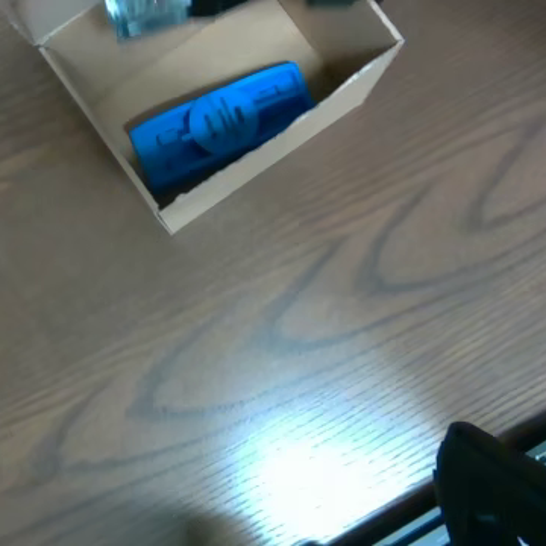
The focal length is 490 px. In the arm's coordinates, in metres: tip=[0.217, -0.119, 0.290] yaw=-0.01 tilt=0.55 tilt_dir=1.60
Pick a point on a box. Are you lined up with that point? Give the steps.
Box: at (129, 76)
Spot straight below the gripper: (212, 350)
Error right in the image ≈ -0.071 m
Error up in the image ≈ 0.227 m
Image right, in the arm's axes = (cos(yaw), sin(yaw)) = (cos(-0.01), sin(-0.01)) = (1.000, -0.010)
Image up, in the arm's axes = (-sin(yaw), cos(yaw)) = (0.010, 1.000)
Move = error right · image right + error up · image up = -0.071 · (1.000, -0.010) + 0.227 · (0.010, 1.000) = (-0.069, 0.228) m
New position = tip + move = (0.217, -0.119) + (-0.069, 0.228) = (0.148, 0.109) m
Distance to move = √((-0.069)² + 0.228²) = 0.238 m
Lined up (within 0.02 m)? 0.238 ≥ 0.02, so no
